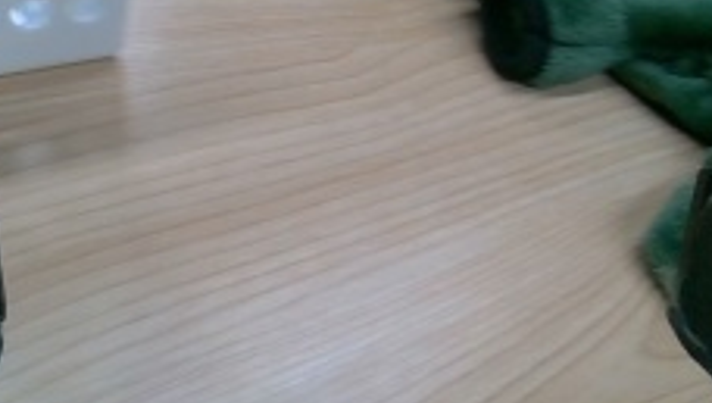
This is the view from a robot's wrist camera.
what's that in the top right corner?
It's something soft and fuzzy in dark green with black parts, maybe a plush item or fabric.
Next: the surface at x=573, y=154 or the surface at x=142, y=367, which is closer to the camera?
The surface at x=142, y=367 is nearer the lens.
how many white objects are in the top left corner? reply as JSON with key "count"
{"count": 1}
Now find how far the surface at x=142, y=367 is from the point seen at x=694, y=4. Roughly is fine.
It's about 24 cm.
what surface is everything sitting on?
light wood-grain surface
